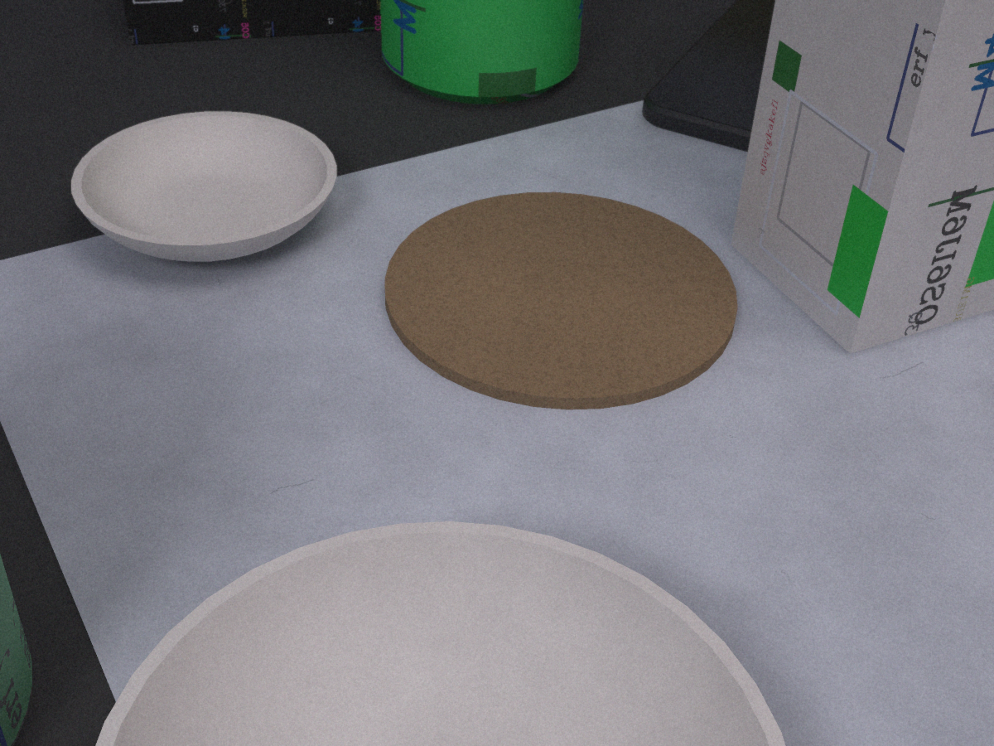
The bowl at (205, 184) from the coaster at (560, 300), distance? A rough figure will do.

~13 cm

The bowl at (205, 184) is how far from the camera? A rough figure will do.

Roughly 41 cm from the viewpoint.

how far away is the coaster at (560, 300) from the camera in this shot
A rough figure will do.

Somewhere near 37 cm.

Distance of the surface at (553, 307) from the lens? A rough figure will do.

Depth: 37 cm.

